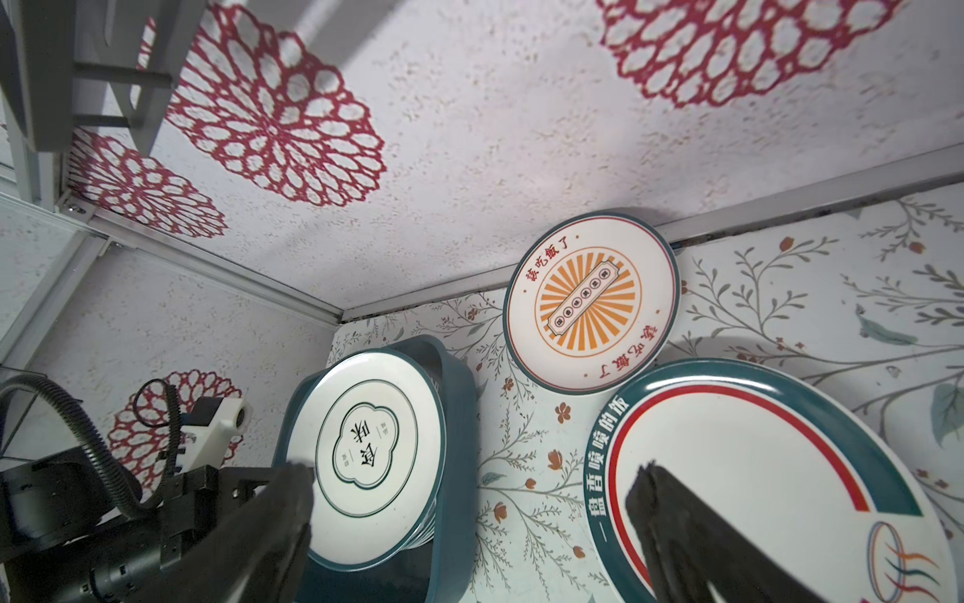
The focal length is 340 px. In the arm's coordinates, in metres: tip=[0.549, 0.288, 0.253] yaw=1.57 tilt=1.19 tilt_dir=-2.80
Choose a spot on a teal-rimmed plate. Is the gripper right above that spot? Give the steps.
Teal-rimmed plate: at (369, 419)
Where the gripper would land: (681, 514)
Gap right in the image ≈ -0.277 m
Gap up in the image ≈ 0.094 m
Image right, in the arm's axes = (cos(yaw), sin(yaw)) = (cos(1.57), sin(1.57)) = (0.001, 1.000)
Image up, in the arm's axes = (-sin(yaw), cos(yaw)) = (-1.000, 0.001)
Move = gap right · image right + gap up · image up = -0.277 · (0.001, 1.000) + 0.094 · (-1.000, 0.001) = (-0.094, -0.277) m
Target = tip + move = (0.549, 0.288) + (-0.094, -0.277) = (0.455, 0.011) m
Distance to move = √((-0.094)² + (-0.277)²) = 0.293 m
Lined up (within 0.02 m)? 0.293 ≥ 0.02, so no
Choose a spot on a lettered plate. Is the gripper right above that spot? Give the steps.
Lettered plate: at (594, 287)
Where the gripper would land: (681, 514)
Gap right in the image ≈ -0.021 m
Gap up in the image ≈ 0.184 m
Image right, in the arm's axes = (cos(yaw), sin(yaw)) = (cos(1.57), sin(1.57)) = (0.001, 1.000)
Image up, in the arm's axes = (-sin(yaw), cos(yaw)) = (-1.000, 0.001)
Move = gap right · image right + gap up · image up = -0.021 · (0.001, 1.000) + 0.184 · (-1.000, 0.001) = (-0.184, -0.021) m
Target = tip + move = (0.549, 0.288) + (-0.184, -0.021) = (0.365, 0.267) m
Distance to move = √((-0.184)² + (-0.021)²) = 0.185 m
Lined up (within 0.02 m)? 0.185 ≥ 0.02, so no
